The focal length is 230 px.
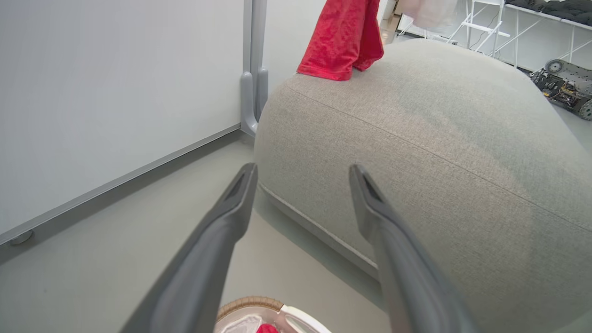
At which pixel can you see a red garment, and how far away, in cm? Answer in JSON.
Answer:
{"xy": [343, 40], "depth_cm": 35.7}

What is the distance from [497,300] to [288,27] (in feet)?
2.528

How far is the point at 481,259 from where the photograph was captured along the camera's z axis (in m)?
0.279

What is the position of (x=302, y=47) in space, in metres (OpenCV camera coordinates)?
(0.024, -0.414, 0.779)

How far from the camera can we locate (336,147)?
13.37 inches

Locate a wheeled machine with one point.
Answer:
[566, 86]

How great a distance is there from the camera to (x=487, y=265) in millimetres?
277

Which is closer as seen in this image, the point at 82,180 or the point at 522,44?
the point at 82,180

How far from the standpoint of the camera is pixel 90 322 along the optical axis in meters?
0.352

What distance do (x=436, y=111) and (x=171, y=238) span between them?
0.546 m

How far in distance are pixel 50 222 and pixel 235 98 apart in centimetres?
50.7

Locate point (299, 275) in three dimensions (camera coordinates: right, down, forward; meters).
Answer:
(0.007, 0.223, 0.471)

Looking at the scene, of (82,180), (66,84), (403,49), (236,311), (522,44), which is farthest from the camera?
(522,44)

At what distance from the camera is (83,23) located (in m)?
0.314

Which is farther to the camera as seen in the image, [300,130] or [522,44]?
[522,44]

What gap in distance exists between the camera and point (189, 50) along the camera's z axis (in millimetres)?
474

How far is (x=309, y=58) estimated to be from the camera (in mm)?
393

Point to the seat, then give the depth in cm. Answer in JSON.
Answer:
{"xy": [442, 138], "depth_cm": 29.6}

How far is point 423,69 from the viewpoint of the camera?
453 mm

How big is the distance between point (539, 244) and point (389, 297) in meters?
0.311

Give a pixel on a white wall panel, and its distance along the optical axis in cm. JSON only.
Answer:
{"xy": [113, 91], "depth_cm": 39.6}
